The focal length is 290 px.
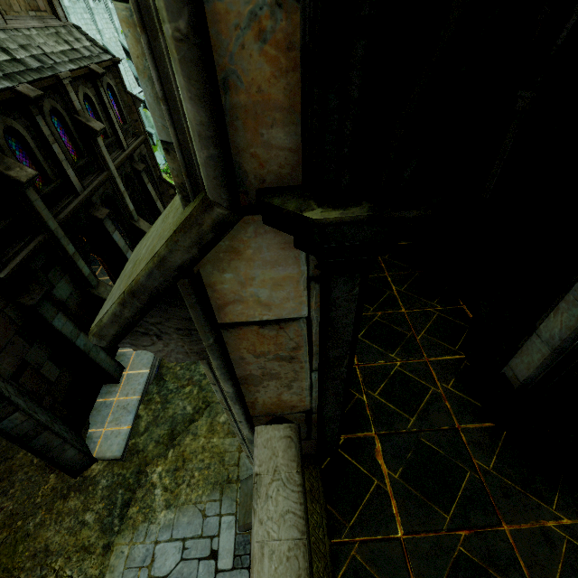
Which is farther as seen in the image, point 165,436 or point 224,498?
point 165,436

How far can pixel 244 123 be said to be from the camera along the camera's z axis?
985 millimetres

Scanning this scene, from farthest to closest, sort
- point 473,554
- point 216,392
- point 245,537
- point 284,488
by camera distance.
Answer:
1. point 245,537
2. point 473,554
3. point 216,392
4. point 284,488

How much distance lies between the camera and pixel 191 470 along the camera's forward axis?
9.38 metres

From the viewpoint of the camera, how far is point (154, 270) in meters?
1.29

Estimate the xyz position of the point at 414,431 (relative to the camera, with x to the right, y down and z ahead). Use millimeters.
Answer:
(1523, 1732, 3520)

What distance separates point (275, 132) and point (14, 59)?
14.1 metres

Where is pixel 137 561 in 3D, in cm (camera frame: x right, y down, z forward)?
(-411, 740, 786)

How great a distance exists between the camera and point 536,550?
271cm

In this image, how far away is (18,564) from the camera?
7.70 m

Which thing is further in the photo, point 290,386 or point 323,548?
point 323,548

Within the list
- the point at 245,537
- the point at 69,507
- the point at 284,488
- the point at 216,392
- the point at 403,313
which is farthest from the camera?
the point at 69,507

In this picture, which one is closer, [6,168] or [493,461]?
[493,461]

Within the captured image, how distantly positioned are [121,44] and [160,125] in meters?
31.6

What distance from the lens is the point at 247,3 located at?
31.0 inches

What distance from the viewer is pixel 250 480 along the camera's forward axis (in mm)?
6605

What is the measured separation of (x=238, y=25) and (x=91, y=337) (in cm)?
159

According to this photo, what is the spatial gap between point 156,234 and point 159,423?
10930 mm

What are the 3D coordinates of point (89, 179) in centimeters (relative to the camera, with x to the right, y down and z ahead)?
(-833, -459, 1209)

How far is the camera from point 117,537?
8.23 meters

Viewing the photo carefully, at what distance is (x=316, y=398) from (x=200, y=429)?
9473 millimetres

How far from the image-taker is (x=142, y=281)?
4.39 ft

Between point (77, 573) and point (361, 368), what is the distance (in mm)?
9846
